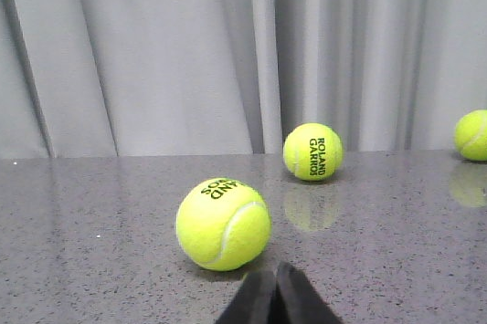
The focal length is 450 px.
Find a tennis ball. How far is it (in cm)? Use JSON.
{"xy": [223, 224], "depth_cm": 30.2}
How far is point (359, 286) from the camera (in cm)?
31.2
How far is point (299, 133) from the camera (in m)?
0.509
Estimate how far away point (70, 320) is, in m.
0.285
